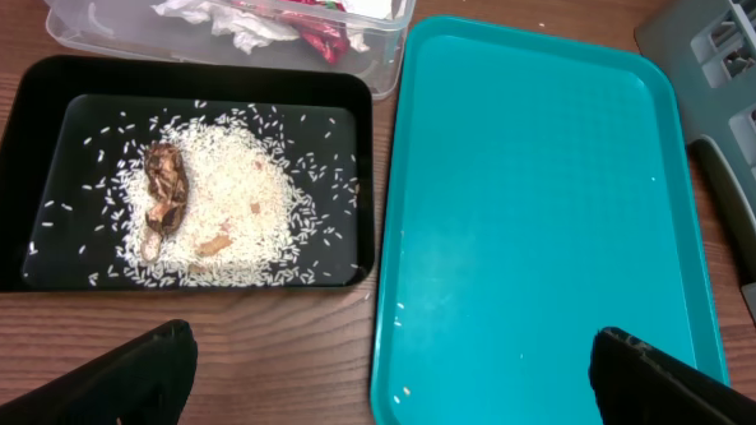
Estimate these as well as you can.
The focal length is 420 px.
The side offset from the fingertips to the scrap works out to 180 mm left.
The forward offset of the scrap from the gripper's fingertips along the gripper's pointing direction is 216 mm.
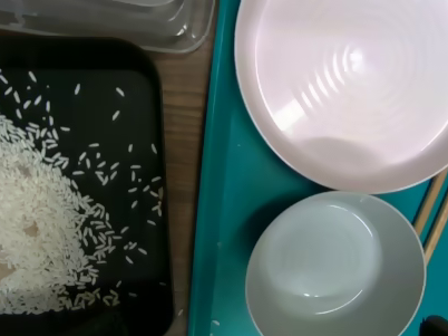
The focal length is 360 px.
The side offset from the fingertips to the white plate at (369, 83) works out to 68 mm right.
The forward offset of the small white bowl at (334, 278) from the gripper's fingertips along the gripper's pointing direction is 153 mm.
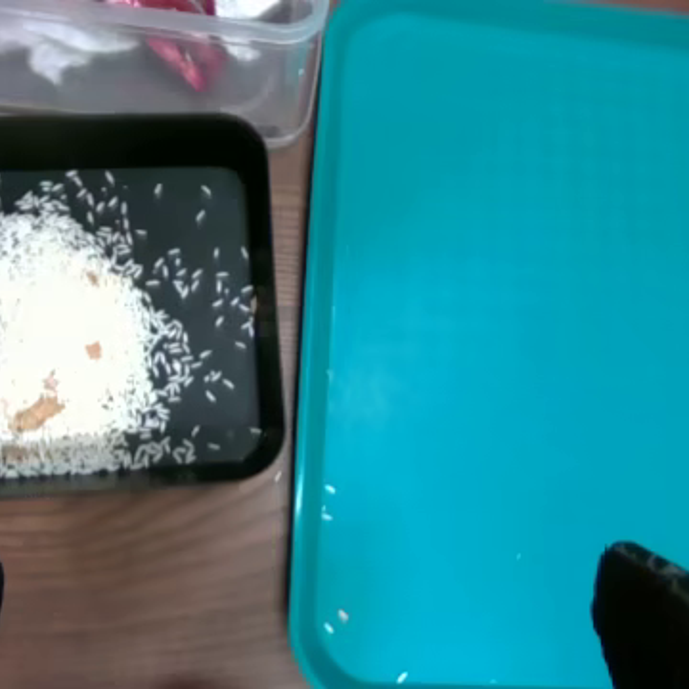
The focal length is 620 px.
The side offset from the fingertips to the rice grains at (52, 326) works out to 129 mm left.
The forward offset of the rice grains at (52, 326) from the gripper's fingertips along the gripper's pointing direction is 225 mm.
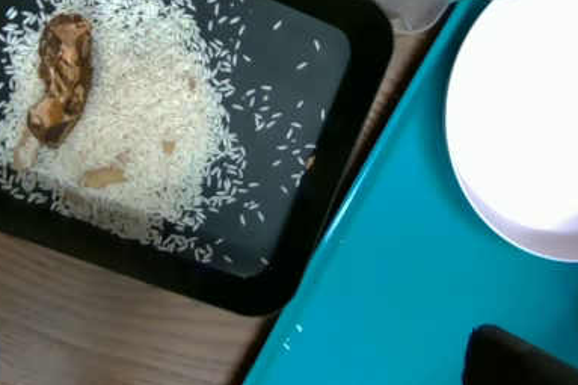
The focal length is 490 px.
The side offset from the fingertips to the brown scrap works out to 91 mm left.
The forward offset of the brown scrap from the gripper's fingertips along the gripper's pointing direction is 188 mm.
